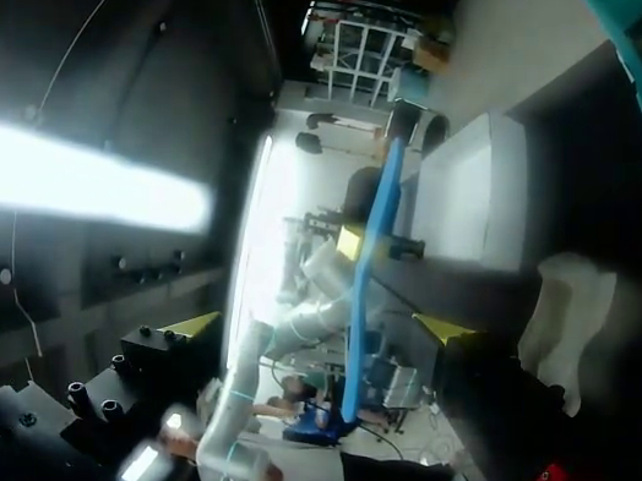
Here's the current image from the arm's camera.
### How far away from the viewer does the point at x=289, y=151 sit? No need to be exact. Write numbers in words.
Four hundred seventy-one centimetres

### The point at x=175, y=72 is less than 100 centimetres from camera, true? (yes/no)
No

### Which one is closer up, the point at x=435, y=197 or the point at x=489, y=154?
The point at x=489, y=154

